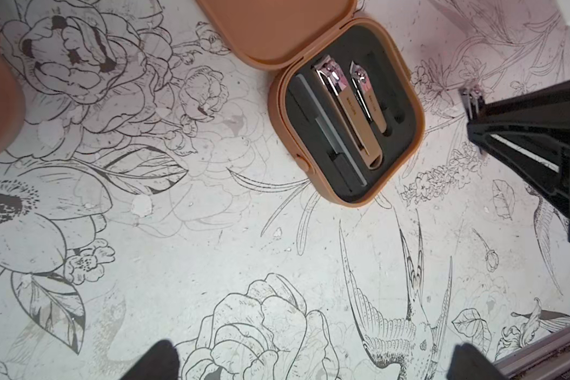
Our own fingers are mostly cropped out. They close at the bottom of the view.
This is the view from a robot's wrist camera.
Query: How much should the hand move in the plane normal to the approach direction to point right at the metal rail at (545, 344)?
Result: 25.9 cm to the right, 27.3 cm down
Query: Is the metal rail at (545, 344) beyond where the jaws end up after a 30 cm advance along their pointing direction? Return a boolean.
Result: false
